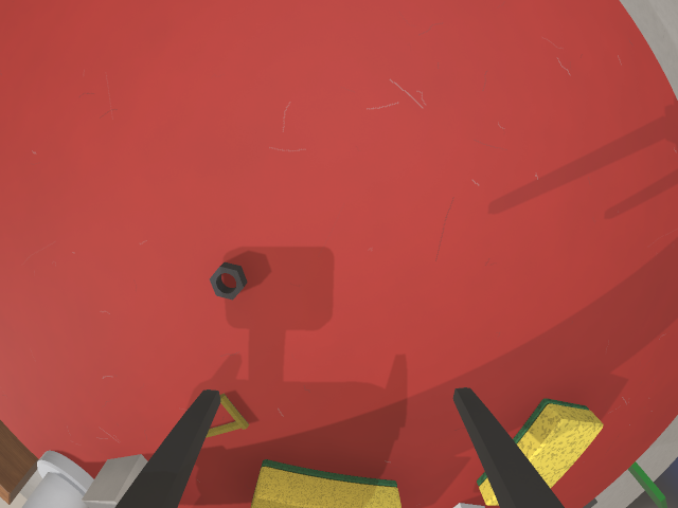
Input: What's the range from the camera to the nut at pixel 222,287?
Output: Its depth is about 16.3 cm.
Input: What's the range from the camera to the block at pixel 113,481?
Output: Its depth is about 17.3 cm.
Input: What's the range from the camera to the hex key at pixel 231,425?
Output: Its depth is about 18.5 cm.
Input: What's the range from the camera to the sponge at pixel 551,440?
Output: Its depth is about 17.0 cm.
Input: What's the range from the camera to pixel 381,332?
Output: Its depth is about 17.5 cm.
